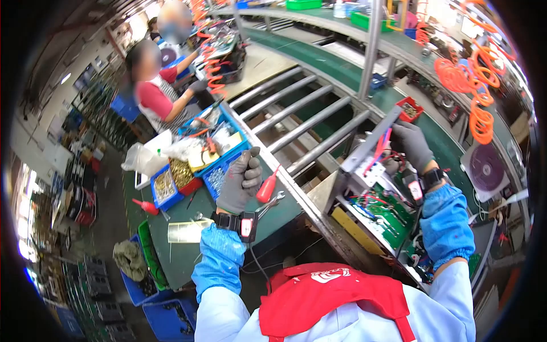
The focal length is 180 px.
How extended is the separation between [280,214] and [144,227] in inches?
45.55

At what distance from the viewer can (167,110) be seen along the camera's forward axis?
93.0 cm

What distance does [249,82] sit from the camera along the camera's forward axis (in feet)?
3.743

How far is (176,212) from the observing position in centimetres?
71.1

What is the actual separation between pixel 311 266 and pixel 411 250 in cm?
28.9

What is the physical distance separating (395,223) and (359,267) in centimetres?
29.9

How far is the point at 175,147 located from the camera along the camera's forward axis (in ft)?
2.429

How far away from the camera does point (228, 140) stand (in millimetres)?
741

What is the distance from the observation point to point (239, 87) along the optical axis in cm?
114.1

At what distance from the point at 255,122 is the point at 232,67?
465 mm

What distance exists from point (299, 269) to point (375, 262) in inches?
12.05

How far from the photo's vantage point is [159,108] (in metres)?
0.892

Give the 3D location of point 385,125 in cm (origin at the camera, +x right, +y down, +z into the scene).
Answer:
(24.1, -9.2, 32.1)

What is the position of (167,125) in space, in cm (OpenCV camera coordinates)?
(-77.4, -30.3, 105.9)

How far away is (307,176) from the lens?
118.9 centimetres

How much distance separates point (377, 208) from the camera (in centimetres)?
36.4

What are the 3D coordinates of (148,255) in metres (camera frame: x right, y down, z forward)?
(-0.989, 0.688, 0.973)

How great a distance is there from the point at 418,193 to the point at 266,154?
2.092 ft
